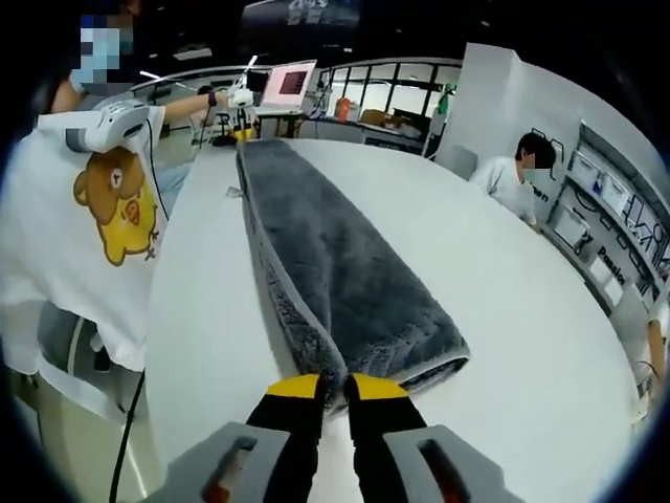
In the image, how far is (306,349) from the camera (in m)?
0.135

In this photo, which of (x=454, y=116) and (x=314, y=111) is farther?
(x=454, y=116)

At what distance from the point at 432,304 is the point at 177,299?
0.247m

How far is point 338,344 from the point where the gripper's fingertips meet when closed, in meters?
0.021

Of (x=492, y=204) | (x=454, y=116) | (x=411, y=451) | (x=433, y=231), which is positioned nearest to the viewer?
(x=411, y=451)

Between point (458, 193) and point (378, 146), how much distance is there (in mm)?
1897

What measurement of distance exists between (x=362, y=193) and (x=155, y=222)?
47.6cm

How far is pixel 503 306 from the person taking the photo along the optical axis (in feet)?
0.846

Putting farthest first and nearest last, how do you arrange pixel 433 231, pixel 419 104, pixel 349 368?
pixel 419 104 → pixel 433 231 → pixel 349 368

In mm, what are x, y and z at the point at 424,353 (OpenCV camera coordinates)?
(64, 62, 145)

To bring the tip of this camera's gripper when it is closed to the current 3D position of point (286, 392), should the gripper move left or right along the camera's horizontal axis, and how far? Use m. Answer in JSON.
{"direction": "left", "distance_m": 0.033}

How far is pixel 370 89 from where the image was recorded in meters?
3.848

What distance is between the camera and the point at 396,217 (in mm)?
388

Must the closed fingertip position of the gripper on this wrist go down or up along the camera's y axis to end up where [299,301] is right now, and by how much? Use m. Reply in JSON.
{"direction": "up", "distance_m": 0.032}

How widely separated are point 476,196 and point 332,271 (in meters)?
0.839

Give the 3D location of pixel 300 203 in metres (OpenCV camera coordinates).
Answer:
(-0.051, -0.090, 0.295)

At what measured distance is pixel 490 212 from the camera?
0.621 meters

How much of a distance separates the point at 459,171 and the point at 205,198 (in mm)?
2726

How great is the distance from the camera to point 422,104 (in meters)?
2.945

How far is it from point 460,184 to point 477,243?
58.3cm

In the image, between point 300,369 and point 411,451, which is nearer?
point 411,451

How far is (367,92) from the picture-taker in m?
3.937

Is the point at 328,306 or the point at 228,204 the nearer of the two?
the point at 328,306

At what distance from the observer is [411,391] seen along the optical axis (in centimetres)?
15.0

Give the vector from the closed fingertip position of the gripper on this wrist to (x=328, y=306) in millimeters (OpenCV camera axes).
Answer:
(-18, -26, 41)

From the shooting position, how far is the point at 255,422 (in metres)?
0.060

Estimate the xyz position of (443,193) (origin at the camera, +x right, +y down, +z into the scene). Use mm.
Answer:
(333, -237, 611)
